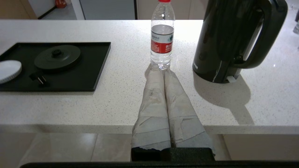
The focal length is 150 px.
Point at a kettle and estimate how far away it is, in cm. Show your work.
Location: (231, 39)
Opposite edges: (201, 29), (271, 46)
Size in pixels = √((271 − 201)² + (46 − 29)²) = 72 px
True size ≈ 15.3 cm
Depth = focal length × true size / size in pixels = 150 × 15.3 / 72 = 31.9 cm
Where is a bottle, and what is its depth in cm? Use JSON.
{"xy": [161, 37], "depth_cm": 38.4}
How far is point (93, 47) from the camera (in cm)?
53.9
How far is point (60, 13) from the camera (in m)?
3.155
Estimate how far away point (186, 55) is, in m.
0.507
